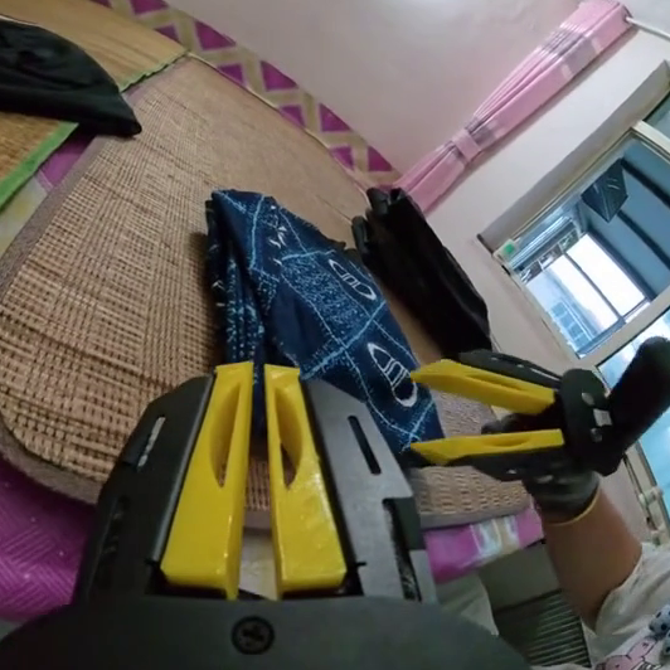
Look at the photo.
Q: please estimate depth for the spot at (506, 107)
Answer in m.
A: 1.82
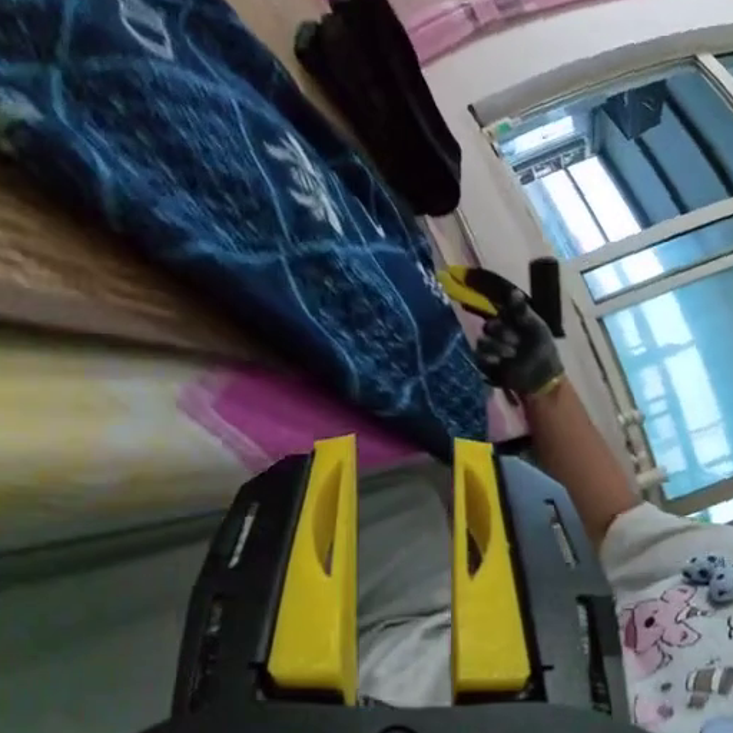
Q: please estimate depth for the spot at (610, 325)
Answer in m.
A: 1.38
